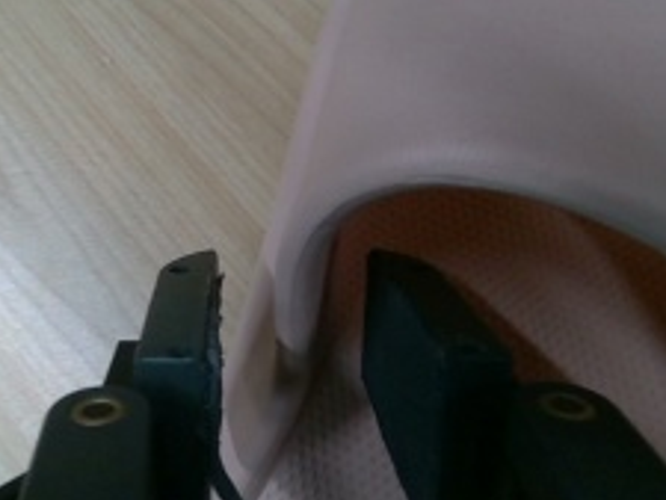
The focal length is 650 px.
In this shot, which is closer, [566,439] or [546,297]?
[566,439]

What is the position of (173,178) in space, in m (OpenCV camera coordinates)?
(-0.036, -0.016, 0.143)

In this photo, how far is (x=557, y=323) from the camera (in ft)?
0.346

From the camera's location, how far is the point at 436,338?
75 millimetres

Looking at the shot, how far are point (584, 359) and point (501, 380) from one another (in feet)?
0.121

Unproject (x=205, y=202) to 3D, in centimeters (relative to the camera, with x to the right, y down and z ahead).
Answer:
(-2.9, -1.1, 14.2)

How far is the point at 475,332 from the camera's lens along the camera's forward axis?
0.253ft

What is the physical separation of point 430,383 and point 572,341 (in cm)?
4.0

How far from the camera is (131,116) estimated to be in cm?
14.4

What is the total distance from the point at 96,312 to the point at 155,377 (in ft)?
0.239

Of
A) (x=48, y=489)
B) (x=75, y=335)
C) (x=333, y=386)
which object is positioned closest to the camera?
(x=48, y=489)

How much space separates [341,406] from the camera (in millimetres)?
100

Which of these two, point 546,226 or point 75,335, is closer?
point 546,226

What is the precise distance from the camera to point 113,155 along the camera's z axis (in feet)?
0.467

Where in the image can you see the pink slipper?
(309, 270)

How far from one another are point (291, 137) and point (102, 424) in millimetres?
93

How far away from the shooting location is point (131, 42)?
14.7cm

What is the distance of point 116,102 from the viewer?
0.474 feet
